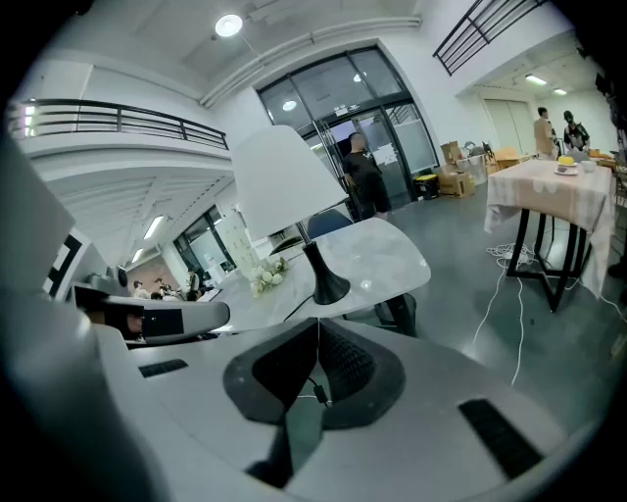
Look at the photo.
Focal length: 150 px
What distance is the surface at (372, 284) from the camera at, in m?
0.318 m.

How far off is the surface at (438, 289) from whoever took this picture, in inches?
37.3 in.

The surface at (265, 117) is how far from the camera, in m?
2.827 m.

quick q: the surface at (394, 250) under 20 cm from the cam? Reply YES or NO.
NO.

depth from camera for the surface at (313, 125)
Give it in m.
2.929 m.

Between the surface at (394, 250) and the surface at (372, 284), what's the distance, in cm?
15.0 cm.

